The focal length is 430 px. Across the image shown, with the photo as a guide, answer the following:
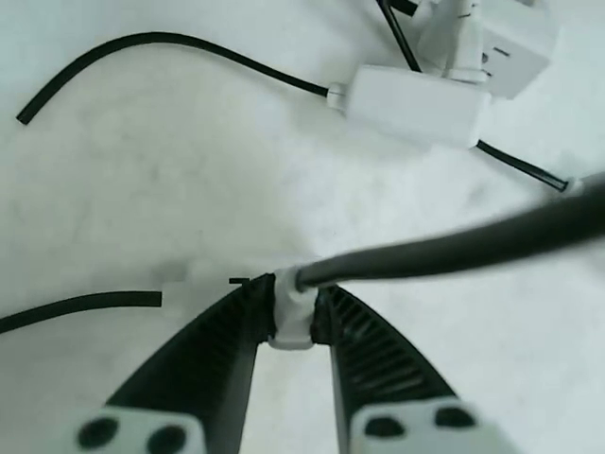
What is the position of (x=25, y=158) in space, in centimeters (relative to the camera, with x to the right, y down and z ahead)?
(-10.2, -2.4, 16.2)

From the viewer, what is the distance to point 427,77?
148 millimetres

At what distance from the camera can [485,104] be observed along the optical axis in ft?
0.483

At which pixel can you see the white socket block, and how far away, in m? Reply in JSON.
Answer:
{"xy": [411, 105], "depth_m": 0.149}

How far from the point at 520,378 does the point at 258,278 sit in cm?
12.6

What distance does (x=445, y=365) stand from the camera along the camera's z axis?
176mm

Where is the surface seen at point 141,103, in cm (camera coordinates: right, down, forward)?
(-6.3, -4.7, 17.3)

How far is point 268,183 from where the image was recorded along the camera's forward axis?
0.174 m

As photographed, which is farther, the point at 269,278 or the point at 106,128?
the point at 106,128

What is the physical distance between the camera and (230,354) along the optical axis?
0.097m

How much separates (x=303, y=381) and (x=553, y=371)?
4.23 inches

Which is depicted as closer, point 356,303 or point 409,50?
point 356,303

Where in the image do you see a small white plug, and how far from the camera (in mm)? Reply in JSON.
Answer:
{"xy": [291, 323], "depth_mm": 124}

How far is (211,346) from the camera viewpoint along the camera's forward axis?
9.8 centimetres

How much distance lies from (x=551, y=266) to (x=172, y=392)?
171mm

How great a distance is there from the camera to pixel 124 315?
0.158 meters

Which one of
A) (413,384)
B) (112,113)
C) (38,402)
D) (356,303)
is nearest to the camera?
(413,384)

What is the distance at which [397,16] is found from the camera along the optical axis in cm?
18.7

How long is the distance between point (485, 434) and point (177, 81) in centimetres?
16.1
